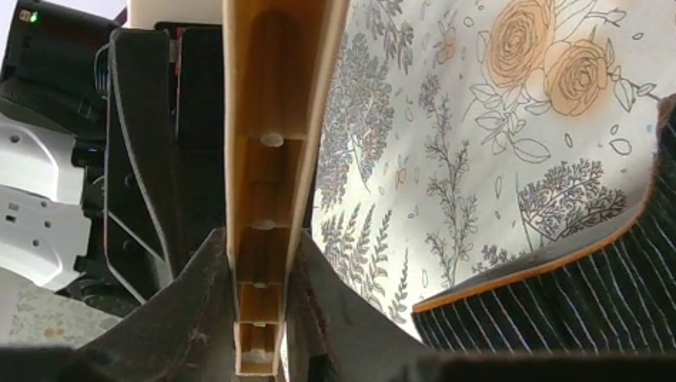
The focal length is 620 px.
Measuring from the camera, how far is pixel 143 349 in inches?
2.87

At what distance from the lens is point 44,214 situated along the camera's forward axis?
18.19 inches

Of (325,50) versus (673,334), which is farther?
(673,334)

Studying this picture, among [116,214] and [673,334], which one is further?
[116,214]

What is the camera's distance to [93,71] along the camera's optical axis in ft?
0.976

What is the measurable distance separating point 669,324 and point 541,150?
0.075 metres

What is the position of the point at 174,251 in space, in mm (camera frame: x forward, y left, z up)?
(215, 58, -21)

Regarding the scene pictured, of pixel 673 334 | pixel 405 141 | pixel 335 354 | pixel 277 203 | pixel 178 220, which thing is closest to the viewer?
pixel 335 354

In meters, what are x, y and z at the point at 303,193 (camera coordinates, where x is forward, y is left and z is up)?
(0.108, 0.006, 0.000)

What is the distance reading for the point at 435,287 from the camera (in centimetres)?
27.9

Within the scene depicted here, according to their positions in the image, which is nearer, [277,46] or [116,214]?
[277,46]

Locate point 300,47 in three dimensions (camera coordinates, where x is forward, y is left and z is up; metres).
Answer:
(0.083, 0.005, 0.019)

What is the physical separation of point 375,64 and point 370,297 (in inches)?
5.43

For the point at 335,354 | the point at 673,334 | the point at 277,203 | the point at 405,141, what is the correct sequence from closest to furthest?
1. the point at 335,354
2. the point at 277,203
3. the point at 673,334
4. the point at 405,141

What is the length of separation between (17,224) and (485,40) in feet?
1.195

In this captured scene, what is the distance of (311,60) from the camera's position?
8.5 centimetres

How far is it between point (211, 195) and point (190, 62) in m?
0.055

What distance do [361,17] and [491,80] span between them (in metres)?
0.163

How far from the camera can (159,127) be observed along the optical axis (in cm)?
22.2

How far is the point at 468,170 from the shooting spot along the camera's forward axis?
0.272 metres

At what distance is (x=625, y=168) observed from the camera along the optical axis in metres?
0.199

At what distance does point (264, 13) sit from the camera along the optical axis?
78 millimetres
